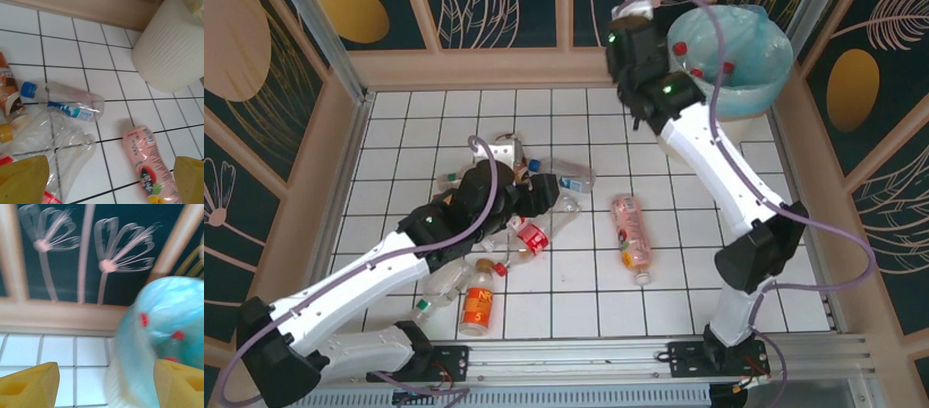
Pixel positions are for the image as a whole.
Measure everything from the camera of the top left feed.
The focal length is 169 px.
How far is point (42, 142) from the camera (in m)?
0.320
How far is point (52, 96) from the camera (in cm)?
37.3
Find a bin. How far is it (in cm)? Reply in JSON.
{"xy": [173, 51], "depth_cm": 42.8}
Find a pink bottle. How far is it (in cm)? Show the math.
Position in the image: (152, 170)
Edges: (137, 174), (164, 162)
Apparent size = √((164 - 137)² + (174 - 162)²) = 30 px
True size ≈ 6.0 cm
Depth = focal length × true size / apparent size = 169 × 6.0 / 30 = 33.8 cm
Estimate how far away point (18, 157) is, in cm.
29.2
